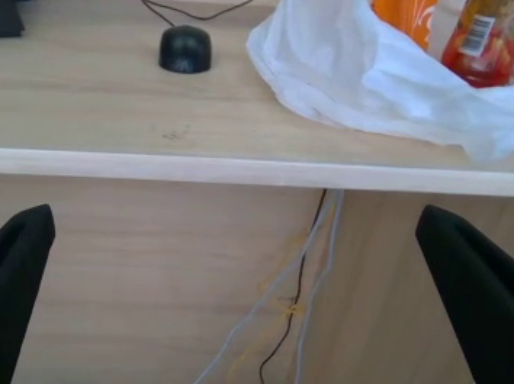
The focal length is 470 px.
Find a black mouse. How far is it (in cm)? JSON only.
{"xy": [183, 42], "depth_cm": 44.5}
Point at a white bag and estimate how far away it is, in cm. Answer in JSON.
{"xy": [347, 71], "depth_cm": 33.0}
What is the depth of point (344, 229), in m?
0.847
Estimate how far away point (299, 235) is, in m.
0.939
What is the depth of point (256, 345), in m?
1.128
